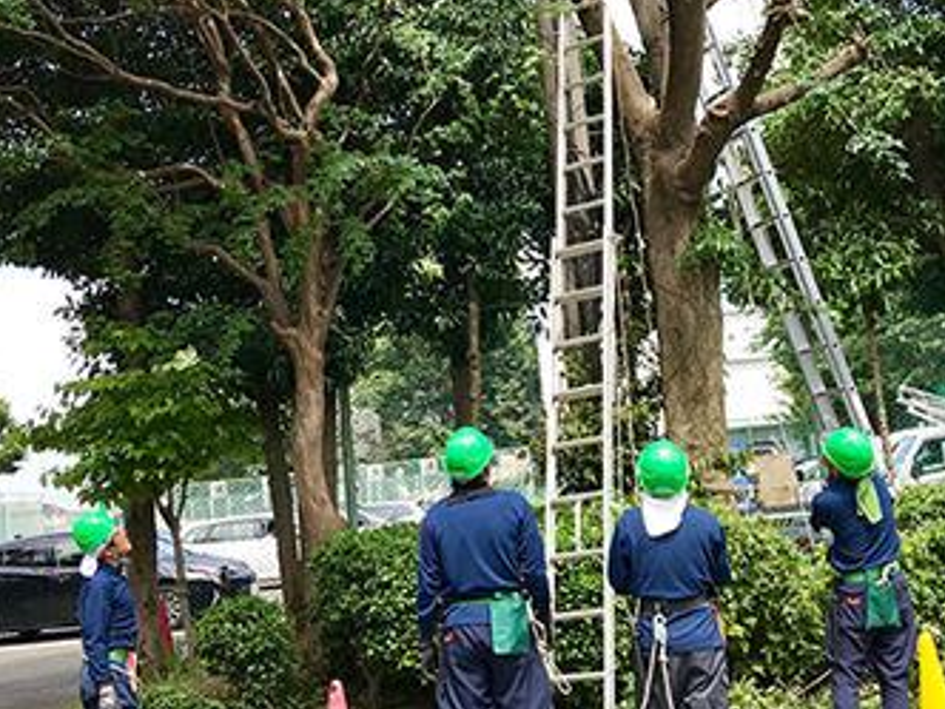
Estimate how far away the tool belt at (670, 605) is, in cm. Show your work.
Edges: (639, 608), (710, 603)
True span ~ 33.9 cm
Span in the image = sqrt((710 - 639)**2 + (608 - 603)**2) = 71 px
Focal length ~ 1140 px
Depth = focal length * true span / span in the image = 1140 * 33.9 / 71 = 544.3 cm
